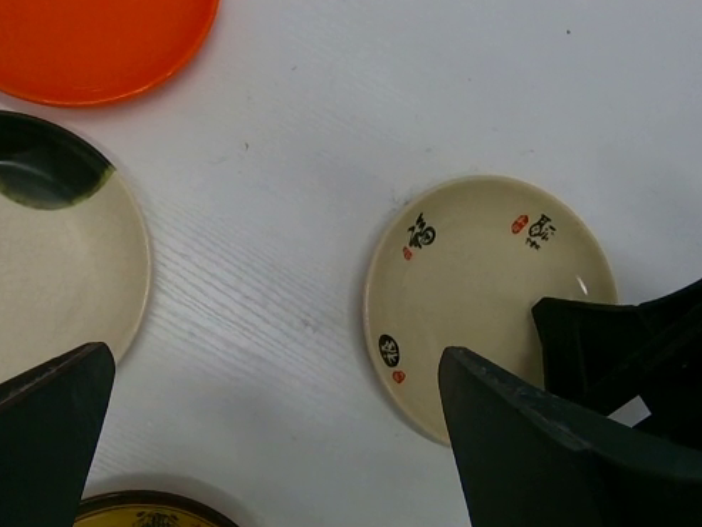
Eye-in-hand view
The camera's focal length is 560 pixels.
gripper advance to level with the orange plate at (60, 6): 0.214 metres
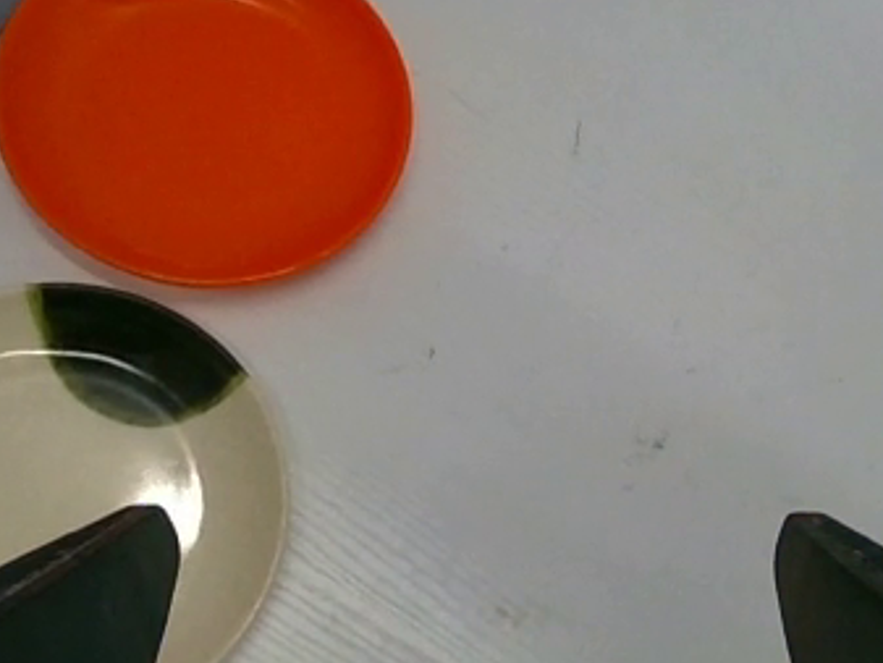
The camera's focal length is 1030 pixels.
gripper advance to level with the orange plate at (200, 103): 0.255 metres
